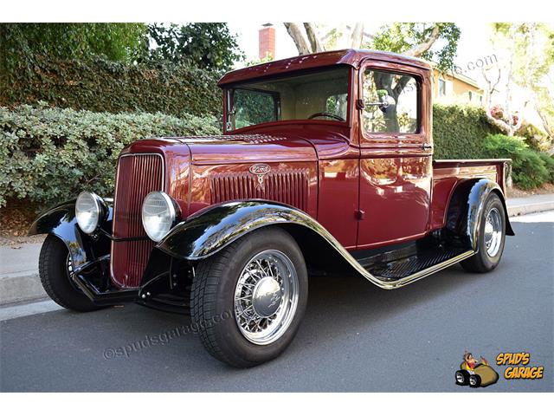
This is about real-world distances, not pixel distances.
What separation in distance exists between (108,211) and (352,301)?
2.14 metres

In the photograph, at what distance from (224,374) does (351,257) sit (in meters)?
1.17

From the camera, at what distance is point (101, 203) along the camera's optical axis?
3586 millimetres

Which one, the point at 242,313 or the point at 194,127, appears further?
the point at 194,127

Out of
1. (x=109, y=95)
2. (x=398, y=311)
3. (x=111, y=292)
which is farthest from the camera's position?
(x=109, y=95)

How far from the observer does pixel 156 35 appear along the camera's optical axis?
37.2ft

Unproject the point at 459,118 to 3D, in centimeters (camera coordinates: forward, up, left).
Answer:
(1430, 266, -541)

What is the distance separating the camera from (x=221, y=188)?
314 cm

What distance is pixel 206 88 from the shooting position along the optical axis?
30.1 ft

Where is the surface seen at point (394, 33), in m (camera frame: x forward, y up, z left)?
(13.70, 4.96, -3.34)

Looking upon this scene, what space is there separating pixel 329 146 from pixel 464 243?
6.64ft

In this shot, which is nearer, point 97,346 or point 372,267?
point 97,346

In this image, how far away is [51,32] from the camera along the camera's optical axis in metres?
7.49

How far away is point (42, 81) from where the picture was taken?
23.7ft

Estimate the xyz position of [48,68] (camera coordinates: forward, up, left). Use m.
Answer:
(7.29, 2.10, 3.47)

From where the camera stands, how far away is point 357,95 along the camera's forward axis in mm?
3758

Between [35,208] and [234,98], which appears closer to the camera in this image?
[234,98]

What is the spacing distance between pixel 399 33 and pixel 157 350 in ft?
41.6

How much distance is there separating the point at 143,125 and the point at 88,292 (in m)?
3.84

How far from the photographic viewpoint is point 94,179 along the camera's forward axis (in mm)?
6242

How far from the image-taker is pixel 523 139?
49.6ft

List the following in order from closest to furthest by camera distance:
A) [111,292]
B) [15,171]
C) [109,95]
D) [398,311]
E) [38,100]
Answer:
[111,292]
[398,311]
[15,171]
[38,100]
[109,95]

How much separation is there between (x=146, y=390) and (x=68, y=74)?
6.34 m
